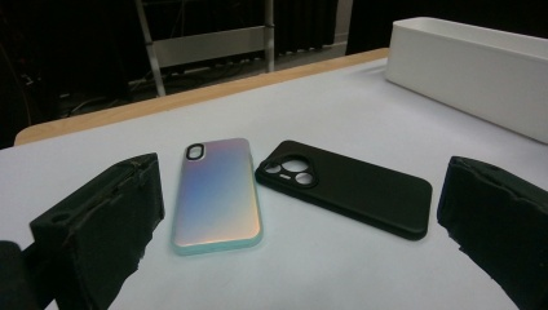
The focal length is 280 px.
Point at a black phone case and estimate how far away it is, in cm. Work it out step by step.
Position in the image: (374, 194)
Edge pixels: (265, 159), (428, 213)
Size in pixels = sqrt((428 - 265)^2 + (213 - 159)^2) = 172 px
Actual size ≈ 16.0 cm
Depth = focal length * actual size / size in pixels = 280 * 16.0 / 172 = 26.0 cm
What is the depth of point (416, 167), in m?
0.309
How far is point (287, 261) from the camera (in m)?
0.218
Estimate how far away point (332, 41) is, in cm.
271.8
